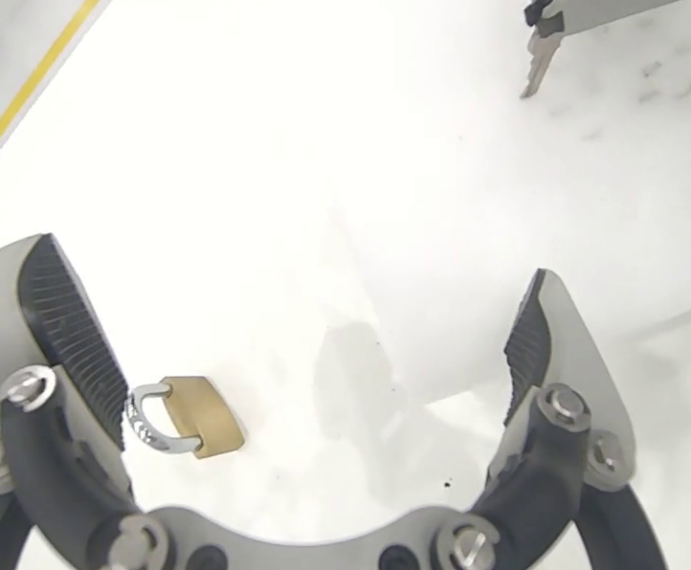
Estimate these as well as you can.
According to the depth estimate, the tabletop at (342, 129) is 25.5 centimeters from the camera.
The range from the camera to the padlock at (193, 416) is 22.1 centimeters.
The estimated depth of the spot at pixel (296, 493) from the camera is 23.0 centimeters.
